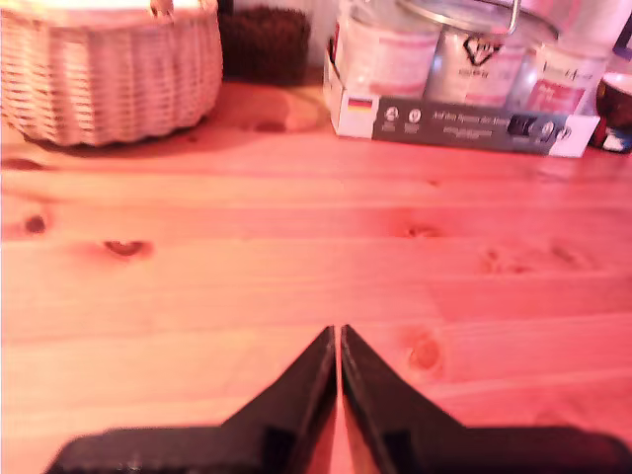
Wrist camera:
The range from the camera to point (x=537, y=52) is 48.5 cm.
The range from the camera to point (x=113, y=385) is 24.2 cm.
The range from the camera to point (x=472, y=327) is 31.2 cm.
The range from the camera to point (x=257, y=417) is 7.9 cm.
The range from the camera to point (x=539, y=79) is 49.4 cm.
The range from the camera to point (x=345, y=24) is 48.5 cm.
